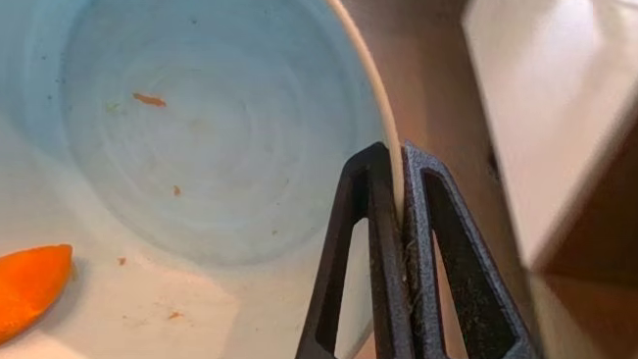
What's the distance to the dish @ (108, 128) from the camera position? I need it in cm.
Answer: ~18.8 centimetres
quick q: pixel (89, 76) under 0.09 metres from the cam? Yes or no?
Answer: no
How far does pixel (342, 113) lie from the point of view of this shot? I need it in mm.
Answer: ~163 millimetres
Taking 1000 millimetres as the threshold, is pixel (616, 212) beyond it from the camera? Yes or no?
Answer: no
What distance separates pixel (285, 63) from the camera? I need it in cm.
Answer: ~16.6 centimetres
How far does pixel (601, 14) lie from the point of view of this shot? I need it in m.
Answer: ~0.594 metres
